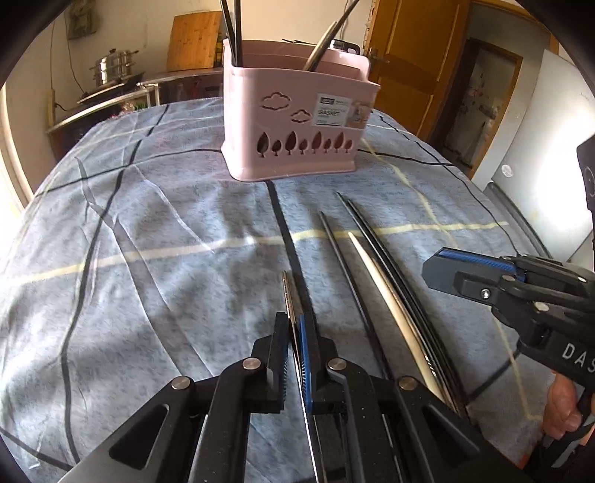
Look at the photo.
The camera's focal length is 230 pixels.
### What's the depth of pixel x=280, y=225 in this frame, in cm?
17.2

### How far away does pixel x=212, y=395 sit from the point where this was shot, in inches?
2.6

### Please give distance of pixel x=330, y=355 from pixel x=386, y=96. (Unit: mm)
1635

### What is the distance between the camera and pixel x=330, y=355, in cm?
8.8

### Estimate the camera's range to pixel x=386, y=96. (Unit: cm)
112.6

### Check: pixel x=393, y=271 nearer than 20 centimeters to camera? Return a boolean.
True

